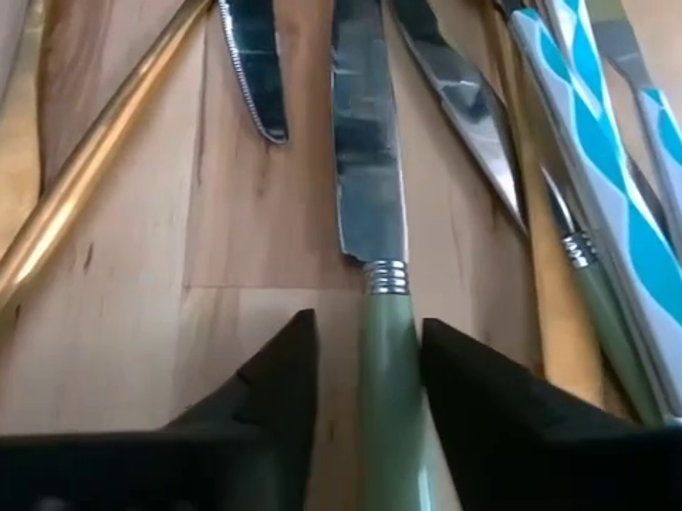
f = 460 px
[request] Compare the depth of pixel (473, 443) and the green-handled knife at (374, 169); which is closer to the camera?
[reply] pixel (473, 443)
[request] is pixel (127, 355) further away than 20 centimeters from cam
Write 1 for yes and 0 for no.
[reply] 0
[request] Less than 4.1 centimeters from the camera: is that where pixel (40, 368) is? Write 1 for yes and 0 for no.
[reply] 0
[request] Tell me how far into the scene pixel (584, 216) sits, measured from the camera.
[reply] approximately 10.3 centimeters
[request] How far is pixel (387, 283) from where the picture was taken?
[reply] approximately 10.2 centimeters
